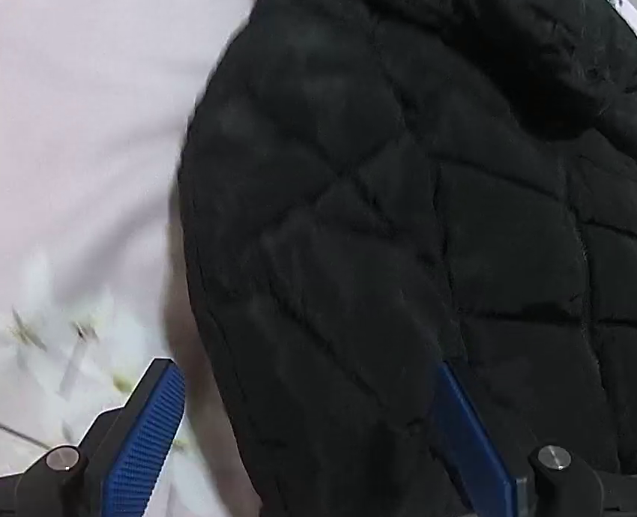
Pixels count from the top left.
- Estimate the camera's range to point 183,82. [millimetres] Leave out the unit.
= 234
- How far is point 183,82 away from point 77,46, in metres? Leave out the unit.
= 0.069
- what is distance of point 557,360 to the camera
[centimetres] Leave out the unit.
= 23.7
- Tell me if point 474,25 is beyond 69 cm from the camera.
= no
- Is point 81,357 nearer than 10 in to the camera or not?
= yes
